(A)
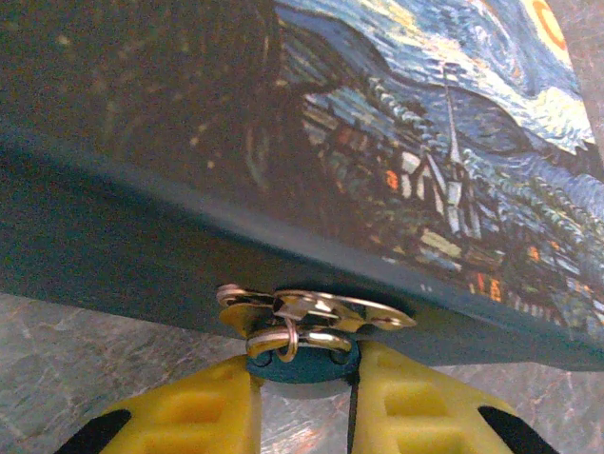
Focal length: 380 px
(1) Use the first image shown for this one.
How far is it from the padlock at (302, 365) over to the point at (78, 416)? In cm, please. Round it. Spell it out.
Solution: seven centimetres
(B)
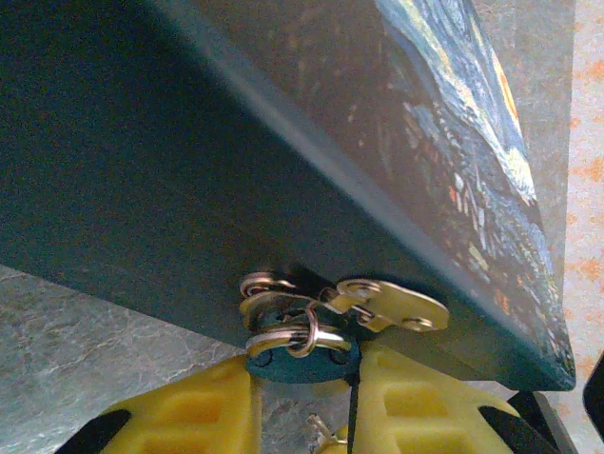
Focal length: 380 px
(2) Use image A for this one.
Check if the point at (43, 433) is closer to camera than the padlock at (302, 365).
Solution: no
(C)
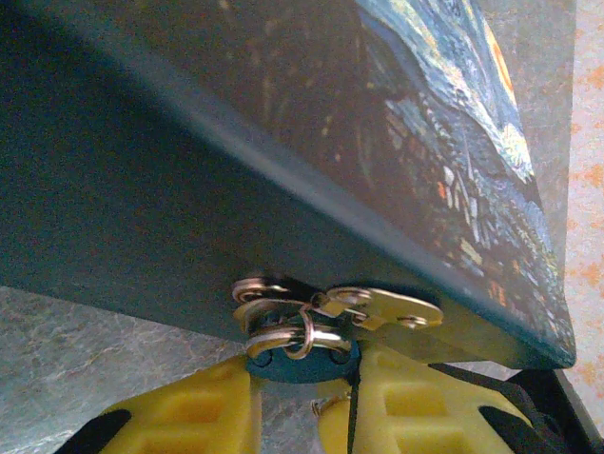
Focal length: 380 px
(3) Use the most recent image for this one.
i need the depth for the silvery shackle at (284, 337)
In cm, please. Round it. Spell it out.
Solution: eight centimetres
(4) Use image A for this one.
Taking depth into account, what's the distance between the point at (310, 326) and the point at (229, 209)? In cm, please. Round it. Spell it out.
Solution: three centimetres
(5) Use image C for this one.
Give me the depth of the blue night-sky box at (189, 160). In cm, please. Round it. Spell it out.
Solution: four centimetres
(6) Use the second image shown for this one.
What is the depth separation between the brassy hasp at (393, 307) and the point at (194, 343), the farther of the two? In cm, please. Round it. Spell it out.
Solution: eight centimetres
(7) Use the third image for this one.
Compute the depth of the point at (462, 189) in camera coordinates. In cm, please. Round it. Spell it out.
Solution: eight centimetres
